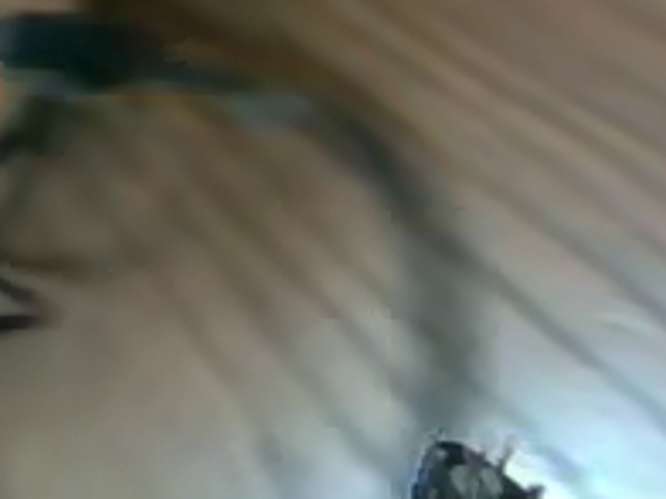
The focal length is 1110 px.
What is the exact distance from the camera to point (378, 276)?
0.651ft

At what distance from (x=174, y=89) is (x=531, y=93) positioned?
76 millimetres

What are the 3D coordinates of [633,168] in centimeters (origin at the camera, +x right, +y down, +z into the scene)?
(4.1, -1.2, 17.3)

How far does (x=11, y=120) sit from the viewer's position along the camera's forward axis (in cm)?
25.5

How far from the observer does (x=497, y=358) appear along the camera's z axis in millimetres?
187

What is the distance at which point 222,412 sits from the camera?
8.73 inches

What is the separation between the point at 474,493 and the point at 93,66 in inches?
6.48

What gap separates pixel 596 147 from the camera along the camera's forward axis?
176 millimetres

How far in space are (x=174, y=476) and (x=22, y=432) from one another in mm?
51

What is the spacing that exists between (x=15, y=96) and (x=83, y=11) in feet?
0.101

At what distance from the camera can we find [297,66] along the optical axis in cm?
20.6

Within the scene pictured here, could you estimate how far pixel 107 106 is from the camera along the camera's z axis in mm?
236

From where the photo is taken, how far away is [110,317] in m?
0.239

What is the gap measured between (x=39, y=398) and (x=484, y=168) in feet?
0.409

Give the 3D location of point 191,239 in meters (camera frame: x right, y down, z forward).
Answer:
(-0.029, -0.002, 0.224)

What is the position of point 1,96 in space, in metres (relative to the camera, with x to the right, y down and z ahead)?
(-0.080, -0.037, 0.258)

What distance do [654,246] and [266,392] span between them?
77 millimetres

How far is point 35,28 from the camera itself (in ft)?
0.771
